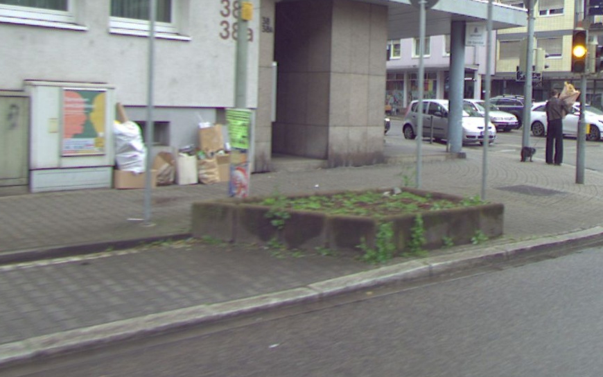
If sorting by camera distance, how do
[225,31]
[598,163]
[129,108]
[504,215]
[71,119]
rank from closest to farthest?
[504,215] < [71,119] < [129,108] < [225,31] < [598,163]

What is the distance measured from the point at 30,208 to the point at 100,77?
2.59 metres

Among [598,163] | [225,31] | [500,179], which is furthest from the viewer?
[598,163]

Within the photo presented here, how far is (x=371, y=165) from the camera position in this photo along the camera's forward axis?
1355 centimetres

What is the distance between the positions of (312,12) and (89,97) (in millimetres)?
5295

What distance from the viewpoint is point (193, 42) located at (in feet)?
35.7

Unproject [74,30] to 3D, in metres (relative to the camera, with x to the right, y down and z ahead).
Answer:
(-3.17, -2.13, 9.61)

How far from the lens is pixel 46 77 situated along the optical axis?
9457 mm

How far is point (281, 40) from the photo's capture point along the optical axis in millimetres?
14029

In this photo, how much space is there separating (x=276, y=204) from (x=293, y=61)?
7.39 m

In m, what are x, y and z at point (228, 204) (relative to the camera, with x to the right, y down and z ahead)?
(-0.73, 0.15, 7.08)

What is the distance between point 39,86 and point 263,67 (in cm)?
402

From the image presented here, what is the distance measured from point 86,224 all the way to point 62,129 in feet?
8.39

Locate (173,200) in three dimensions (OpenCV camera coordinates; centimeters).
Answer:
(-161, 14, 890)

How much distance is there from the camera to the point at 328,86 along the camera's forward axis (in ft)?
43.0

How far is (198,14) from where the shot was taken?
10.9 metres

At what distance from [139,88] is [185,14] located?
4.68 ft

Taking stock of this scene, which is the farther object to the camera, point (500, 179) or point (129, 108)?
point (500, 179)

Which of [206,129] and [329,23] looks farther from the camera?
[329,23]

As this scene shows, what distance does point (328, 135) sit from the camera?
13.2 metres

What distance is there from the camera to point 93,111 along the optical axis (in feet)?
31.5

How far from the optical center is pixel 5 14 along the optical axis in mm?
9228

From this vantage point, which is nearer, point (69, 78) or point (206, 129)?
point (69, 78)
